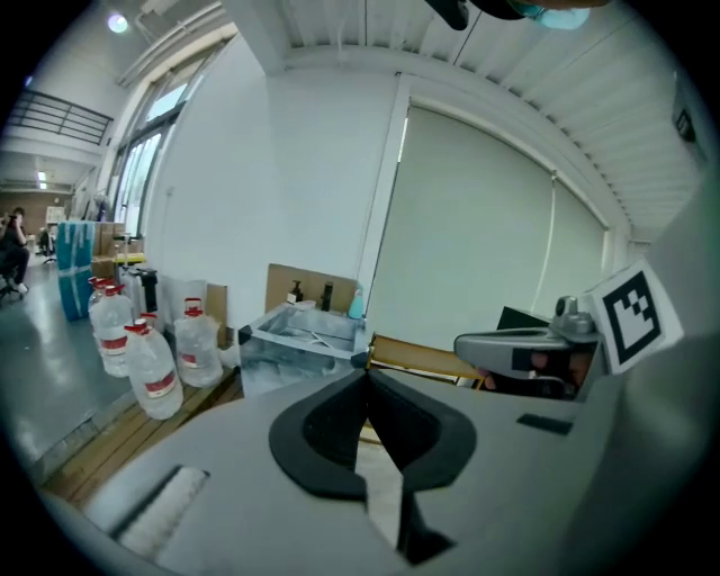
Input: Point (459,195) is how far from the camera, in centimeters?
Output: 112.8cm
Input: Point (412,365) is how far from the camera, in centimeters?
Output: 81.0cm
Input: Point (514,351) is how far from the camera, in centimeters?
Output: 10.9cm
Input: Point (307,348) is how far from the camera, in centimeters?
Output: 56.7cm
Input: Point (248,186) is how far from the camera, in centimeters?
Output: 94.0cm
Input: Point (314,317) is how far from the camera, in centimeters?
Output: 92.2cm
